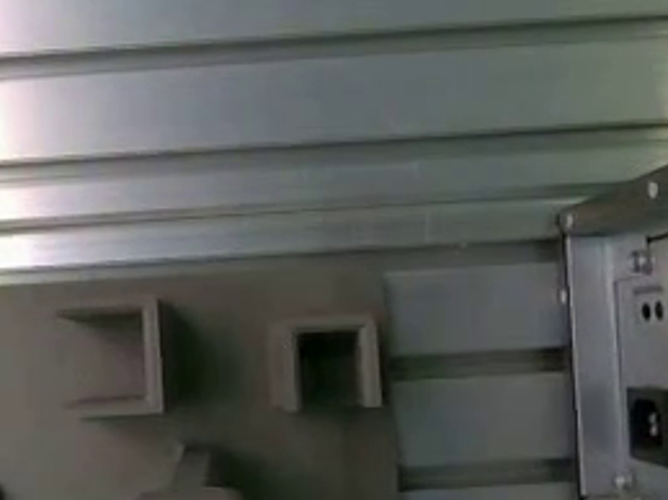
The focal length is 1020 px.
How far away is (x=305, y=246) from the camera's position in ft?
1.230

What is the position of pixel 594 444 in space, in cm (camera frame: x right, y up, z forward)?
(9.0, -6.8, 36.7)

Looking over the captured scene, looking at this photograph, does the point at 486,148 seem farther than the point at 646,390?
Yes

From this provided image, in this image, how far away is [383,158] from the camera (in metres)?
0.381

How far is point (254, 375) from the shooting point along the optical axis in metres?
0.363

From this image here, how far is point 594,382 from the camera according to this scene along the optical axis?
369 mm

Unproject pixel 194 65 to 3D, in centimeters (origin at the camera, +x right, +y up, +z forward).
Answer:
(-5.2, 6.8, 37.8)

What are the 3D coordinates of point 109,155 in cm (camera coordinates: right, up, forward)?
(-8.3, 3.5, 37.1)

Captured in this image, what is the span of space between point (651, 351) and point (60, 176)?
8.34 inches

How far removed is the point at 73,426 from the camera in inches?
13.91

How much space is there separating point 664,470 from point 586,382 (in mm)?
46

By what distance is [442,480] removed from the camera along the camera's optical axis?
0.372 meters

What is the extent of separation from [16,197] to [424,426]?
171 millimetres

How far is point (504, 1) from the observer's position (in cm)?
39.1

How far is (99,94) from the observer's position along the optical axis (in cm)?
37.3

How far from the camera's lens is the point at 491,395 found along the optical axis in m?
0.375

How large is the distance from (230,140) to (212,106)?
1.4 cm

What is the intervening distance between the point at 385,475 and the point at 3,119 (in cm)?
19.0

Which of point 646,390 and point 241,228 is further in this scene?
point 241,228

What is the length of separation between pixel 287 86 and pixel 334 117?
0.067ft
